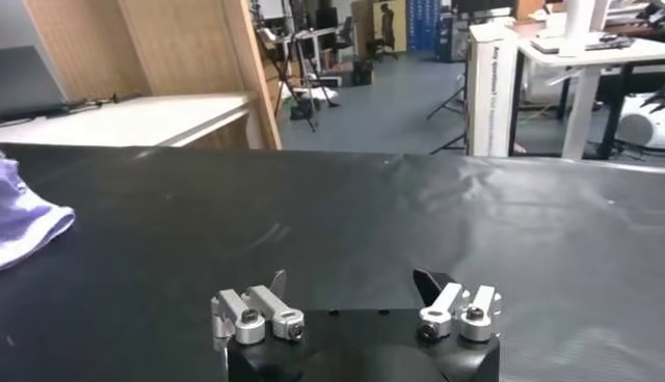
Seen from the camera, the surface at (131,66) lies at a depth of 1739 mm.
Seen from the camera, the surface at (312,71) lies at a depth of 4794 mm.
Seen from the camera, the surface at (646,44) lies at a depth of 1055 mm.
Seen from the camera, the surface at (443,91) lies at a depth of 4068 mm.
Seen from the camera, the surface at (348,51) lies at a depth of 6091 mm.
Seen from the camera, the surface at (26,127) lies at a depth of 1248 mm.
